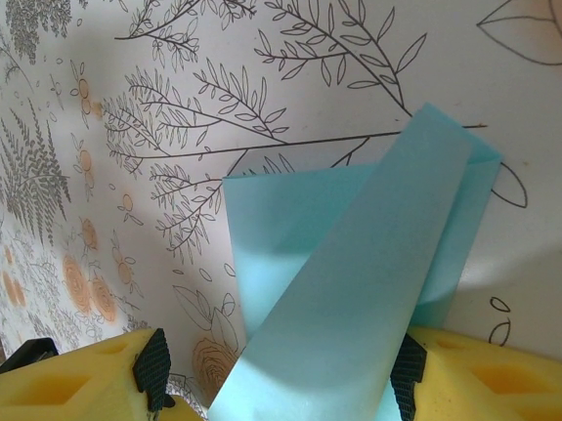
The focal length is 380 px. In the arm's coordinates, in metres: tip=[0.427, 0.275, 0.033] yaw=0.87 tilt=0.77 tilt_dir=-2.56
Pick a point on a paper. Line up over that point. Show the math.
Paper: at (352, 258)
Going straight down, the gripper lands at: (281, 344)
Offset right in the picture ≈ 0.016 m
Offset up in the picture ≈ 0.025 m
Picture right, in the arm's axes = (cos(yaw), sin(yaw)) = (cos(0.87), sin(0.87)) = (0.645, 0.764)
Picture up, in the arm's axes = (-sin(yaw), cos(yaw)) = (-0.764, 0.645)
Move = offset right × picture right + offset up × picture up = 0.016 × (0.645, 0.764) + 0.025 × (-0.764, 0.645) = (-0.009, 0.028) m
New position = tip + move = (0.427, 0.275) + (-0.009, 0.028) = (0.418, 0.303) m
Length of the move = √((-0.009)² + 0.028²) = 0.029 m
Lined up before the move (within 0.02 m)? 0.029 ≥ 0.02, so no
